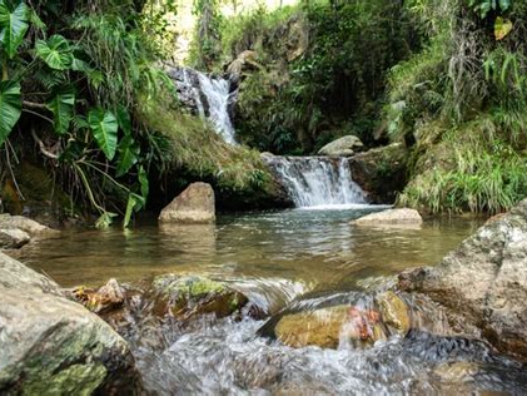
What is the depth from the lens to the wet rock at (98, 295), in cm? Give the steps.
Edges: (75, 300), (124, 288)
Real span parallel to the image plane ≈ 28.3 cm
Apparent span = √((124 - 75)² + (300 - 288)²) = 50 px
Focal length ≈ 490 px
Distance = focal length · real span / apparent span = 490 · 28.3 / 50 = 277.3 cm
